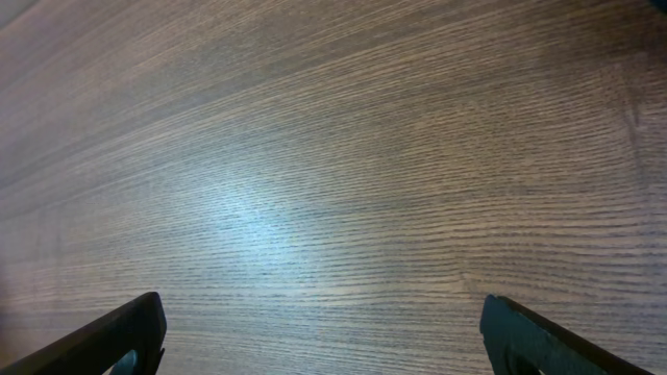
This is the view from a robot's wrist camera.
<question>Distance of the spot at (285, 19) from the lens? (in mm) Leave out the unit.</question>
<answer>242</answer>
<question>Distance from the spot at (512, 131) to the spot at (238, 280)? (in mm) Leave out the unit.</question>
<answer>185</answer>
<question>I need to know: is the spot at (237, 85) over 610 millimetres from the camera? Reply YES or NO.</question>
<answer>NO.</answer>
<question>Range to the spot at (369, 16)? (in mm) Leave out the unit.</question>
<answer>212</answer>
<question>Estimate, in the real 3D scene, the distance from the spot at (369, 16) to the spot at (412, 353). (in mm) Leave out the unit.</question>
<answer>197</answer>
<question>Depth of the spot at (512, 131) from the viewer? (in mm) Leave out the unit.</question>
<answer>166</answer>
